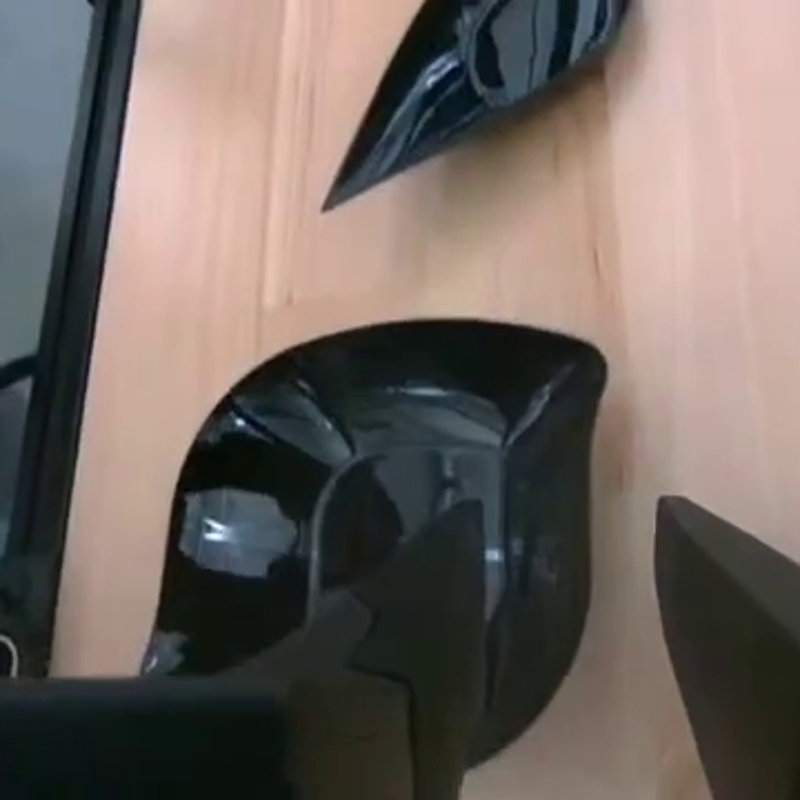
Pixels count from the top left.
1. In this wrist-cam shot, is the glossy black rounded-leaf plate seen at <385, 512> on the left or the right side of the fingers?
left
2. From the camera, how far is the glossy black rounded-leaf plate seen at <385, 512> in cm? Leave out the unit.
13.1
